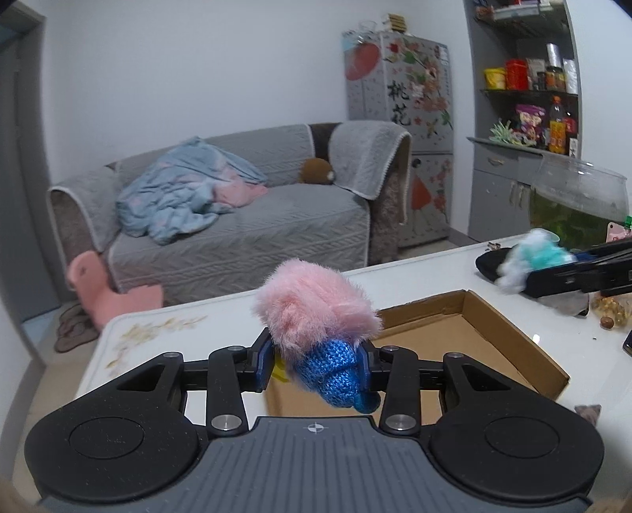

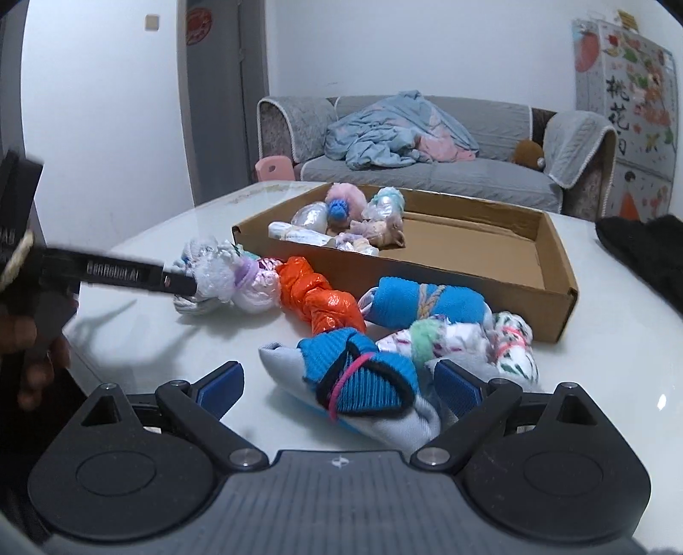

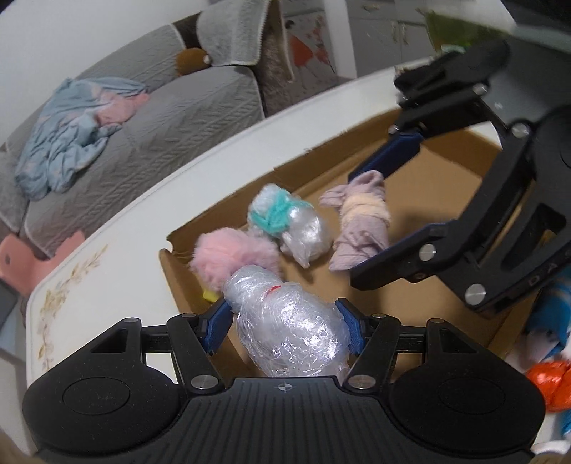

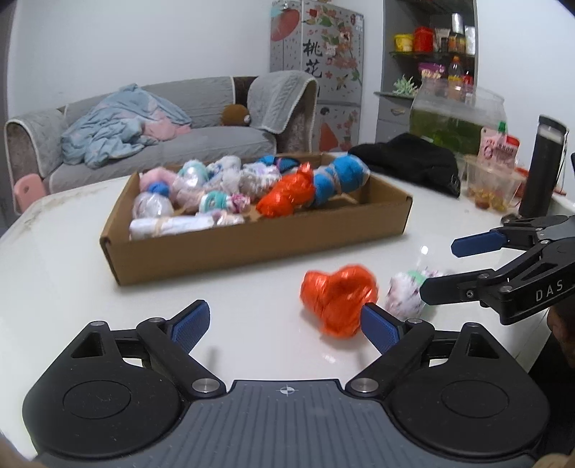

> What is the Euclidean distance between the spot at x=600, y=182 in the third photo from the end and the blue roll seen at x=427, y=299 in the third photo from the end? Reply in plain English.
The distance from the spot at x=600, y=182 in the third photo from the end to the blue roll seen at x=427, y=299 in the third photo from the end is 129.3 cm.
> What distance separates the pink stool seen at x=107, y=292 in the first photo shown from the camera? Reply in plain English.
The range from the camera to the pink stool seen at x=107, y=292 in the first photo shown is 96.8 cm.
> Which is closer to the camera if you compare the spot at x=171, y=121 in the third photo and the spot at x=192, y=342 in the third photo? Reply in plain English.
Looking at the spot at x=171, y=121 in the third photo and the spot at x=192, y=342 in the third photo, what sits nearer the lens is the spot at x=192, y=342 in the third photo.
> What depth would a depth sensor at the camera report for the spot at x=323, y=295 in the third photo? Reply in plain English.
Relative to the camera, the spot at x=323, y=295 in the third photo sits at a depth of 20.1 cm.
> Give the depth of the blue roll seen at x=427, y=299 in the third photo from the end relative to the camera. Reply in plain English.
From where the picture was taken, the blue roll seen at x=427, y=299 in the third photo from the end is about 19.9 cm away.
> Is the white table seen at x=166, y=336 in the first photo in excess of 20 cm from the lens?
yes
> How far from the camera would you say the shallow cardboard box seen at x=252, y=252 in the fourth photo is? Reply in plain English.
The shallow cardboard box seen at x=252, y=252 in the fourth photo appears at a camera distance of 23.8 cm.
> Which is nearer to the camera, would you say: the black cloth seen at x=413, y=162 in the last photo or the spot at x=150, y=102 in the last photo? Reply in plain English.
Looking at the black cloth seen at x=413, y=162 in the last photo and the spot at x=150, y=102 in the last photo, what sits nearer the lens is the black cloth seen at x=413, y=162 in the last photo.
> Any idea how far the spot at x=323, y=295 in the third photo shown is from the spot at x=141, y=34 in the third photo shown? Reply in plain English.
The distance of the spot at x=323, y=295 in the third photo shown from the spot at x=141, y=34 in the third photo shown is about 170.7 cm.
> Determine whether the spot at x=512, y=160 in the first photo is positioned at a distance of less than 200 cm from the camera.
yes
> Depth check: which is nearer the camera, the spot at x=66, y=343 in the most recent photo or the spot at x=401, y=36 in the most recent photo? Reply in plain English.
Of the two, the spot at x=66, y=343 in the most recent photo and the spot at x=401, y=36 in the most recent photo, the one nearest the camera is the spot at x=66, y=343 in the most recent photo.
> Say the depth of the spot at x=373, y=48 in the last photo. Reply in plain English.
The depth of the spot at x=373, y=48 in the last photo is 137.0 cm.
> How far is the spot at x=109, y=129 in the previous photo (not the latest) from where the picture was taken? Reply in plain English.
In camera coordinates, the spot at x=109, y=129 in the previous photo (not the latest) has a depth of 87.6 cm.
